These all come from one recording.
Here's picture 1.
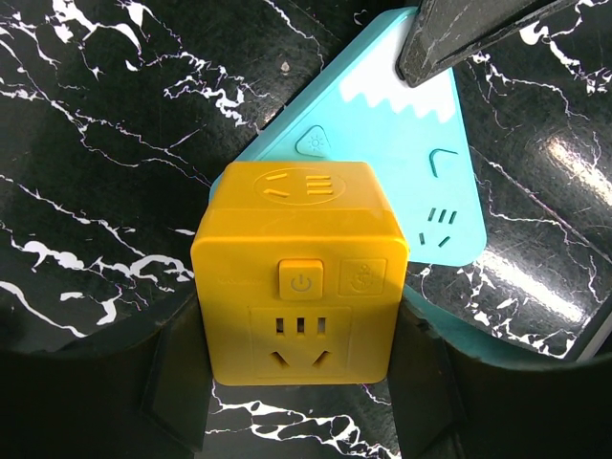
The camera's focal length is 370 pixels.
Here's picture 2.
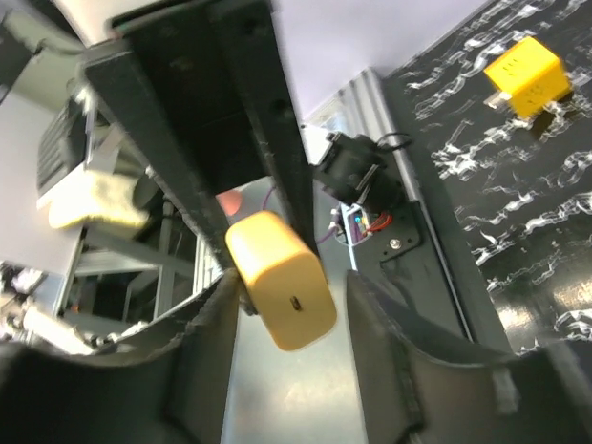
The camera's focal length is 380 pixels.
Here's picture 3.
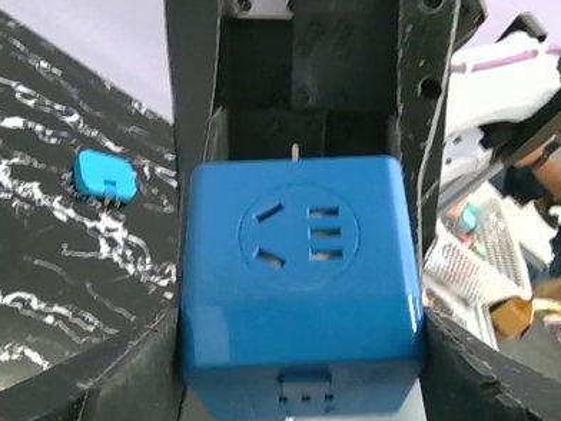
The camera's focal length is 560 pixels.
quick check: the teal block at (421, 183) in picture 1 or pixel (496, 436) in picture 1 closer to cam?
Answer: pixel (496, 436) in picture 1
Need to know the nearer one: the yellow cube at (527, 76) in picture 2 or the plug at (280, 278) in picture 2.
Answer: plug
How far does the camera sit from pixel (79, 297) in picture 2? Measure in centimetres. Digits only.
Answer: 223.8
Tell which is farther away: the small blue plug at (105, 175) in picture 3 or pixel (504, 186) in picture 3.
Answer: pixel (504, 186) in picture 3
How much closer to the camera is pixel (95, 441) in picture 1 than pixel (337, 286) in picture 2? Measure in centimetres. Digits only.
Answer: 52.4
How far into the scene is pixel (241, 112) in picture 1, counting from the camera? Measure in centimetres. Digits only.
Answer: 19.5
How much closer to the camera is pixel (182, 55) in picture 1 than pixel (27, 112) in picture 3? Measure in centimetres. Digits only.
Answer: 47.3
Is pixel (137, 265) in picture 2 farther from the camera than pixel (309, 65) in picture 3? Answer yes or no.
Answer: yes
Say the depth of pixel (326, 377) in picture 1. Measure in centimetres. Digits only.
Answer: 12.3
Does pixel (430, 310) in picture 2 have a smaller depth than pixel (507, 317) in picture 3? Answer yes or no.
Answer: yes
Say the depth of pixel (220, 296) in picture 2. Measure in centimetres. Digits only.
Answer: 11.0
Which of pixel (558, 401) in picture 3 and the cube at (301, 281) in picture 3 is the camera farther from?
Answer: cube at (301, 281) in picture 3
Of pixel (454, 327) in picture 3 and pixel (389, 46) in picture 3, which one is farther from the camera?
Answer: pixel (389, 46) in picture 3
